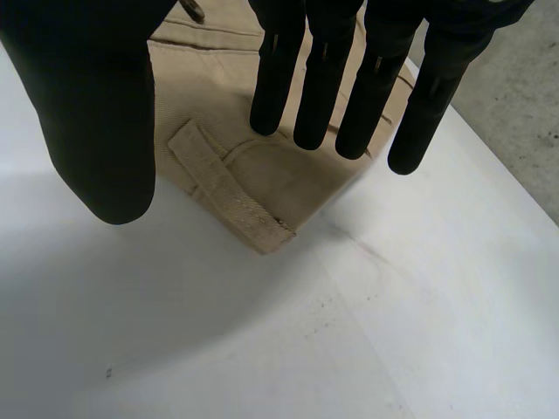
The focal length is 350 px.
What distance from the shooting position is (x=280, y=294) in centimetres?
13.9

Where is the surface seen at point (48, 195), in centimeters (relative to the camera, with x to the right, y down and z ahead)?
(-7.4, -0.3, 11.1)

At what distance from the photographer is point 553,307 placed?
0.993ft

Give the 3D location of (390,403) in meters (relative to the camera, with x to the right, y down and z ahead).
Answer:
(0.047, 0.081, 0.140)

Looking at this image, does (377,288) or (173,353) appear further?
(377,288)

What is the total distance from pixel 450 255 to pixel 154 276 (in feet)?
0.69

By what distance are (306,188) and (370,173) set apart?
86mm

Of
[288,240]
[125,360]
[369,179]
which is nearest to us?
[125,360]

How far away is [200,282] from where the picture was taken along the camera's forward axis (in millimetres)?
122

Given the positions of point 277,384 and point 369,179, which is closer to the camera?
point 277,384

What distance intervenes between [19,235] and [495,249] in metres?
0.34

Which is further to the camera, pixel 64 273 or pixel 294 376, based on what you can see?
pixel 294 376

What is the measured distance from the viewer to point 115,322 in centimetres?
10.2

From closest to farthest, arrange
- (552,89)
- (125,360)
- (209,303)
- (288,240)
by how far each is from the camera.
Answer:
(125,360) → (209,303) → (288,240) → (552,89)

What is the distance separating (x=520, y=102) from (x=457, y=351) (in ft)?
1.73

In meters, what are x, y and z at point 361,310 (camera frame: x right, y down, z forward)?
(0.040, 0.048, 0.160)

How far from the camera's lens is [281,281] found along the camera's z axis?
0.468ft

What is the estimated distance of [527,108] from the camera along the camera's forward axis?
541mm

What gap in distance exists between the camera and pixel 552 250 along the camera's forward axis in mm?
415

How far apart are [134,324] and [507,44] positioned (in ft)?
2.21

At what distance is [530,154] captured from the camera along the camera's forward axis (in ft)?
1.80

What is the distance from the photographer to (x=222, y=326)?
0.12 metres

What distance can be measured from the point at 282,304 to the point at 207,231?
0.04 metres
